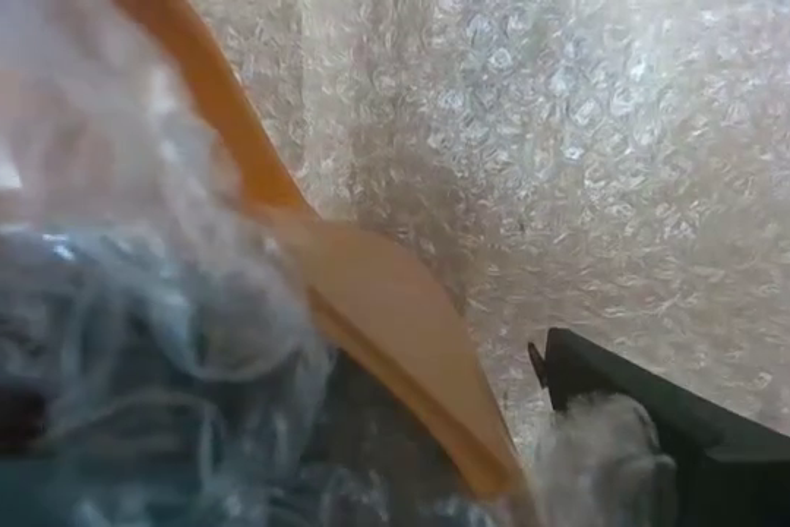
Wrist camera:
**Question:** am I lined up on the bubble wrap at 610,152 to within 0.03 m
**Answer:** no

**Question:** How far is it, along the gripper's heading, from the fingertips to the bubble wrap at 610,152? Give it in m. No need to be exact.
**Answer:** 0.04

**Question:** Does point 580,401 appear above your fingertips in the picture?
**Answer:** no

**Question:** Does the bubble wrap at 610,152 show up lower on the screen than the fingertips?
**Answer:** no

